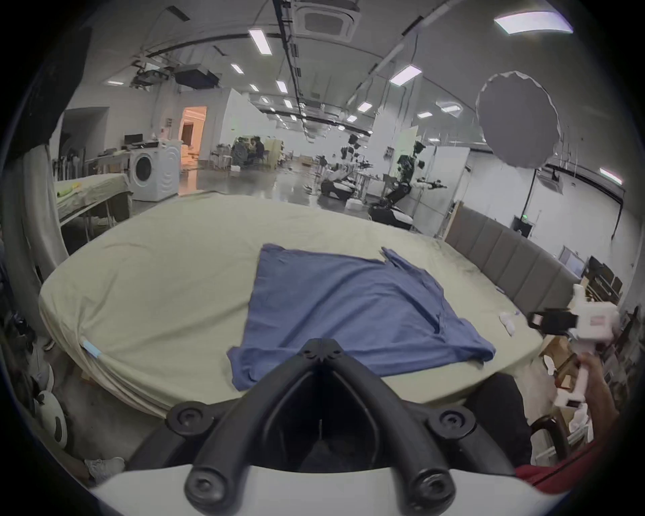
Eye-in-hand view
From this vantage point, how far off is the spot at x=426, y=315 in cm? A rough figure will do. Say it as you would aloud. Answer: Forty-six centimetres
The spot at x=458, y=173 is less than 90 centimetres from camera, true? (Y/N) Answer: N
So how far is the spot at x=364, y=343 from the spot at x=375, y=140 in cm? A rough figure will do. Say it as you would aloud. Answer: Six hundred sixty-five centimetres
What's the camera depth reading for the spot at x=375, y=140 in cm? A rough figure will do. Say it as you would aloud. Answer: Five hundred thirty-four centimetres
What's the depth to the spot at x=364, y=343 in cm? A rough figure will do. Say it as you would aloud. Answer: Thirty-four centimetres
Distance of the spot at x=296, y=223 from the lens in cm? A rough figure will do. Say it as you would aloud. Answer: Eighty-five centimetres
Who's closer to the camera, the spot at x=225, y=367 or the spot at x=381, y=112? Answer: The spot at x=225, y=367
